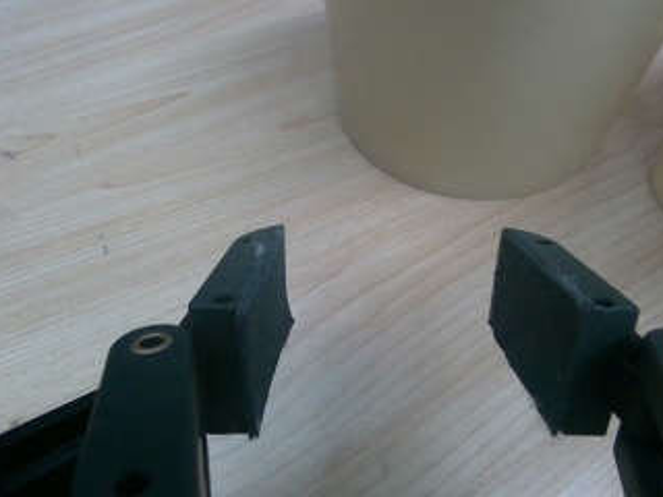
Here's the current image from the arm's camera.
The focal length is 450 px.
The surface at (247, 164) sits 21.9 centimetres from the camera.
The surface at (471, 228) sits 19.0 centimetres from the camera.
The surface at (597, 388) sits 7.3 centimetres from the camera.
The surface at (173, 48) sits 28.3 centimetres from the camera.
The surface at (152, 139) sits 23.3 centimetres from the camera.
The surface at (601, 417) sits 7.4 centimetres from the camera.
